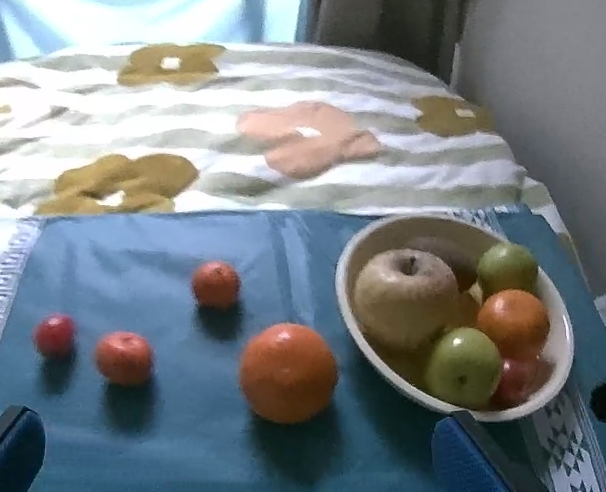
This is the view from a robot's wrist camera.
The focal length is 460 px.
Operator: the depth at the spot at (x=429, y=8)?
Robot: Approximately 54 inches
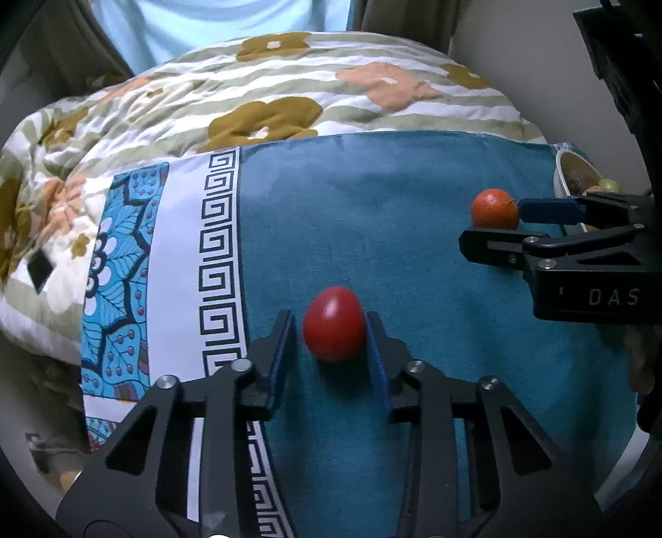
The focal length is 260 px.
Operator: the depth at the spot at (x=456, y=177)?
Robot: Approximately 7 inches
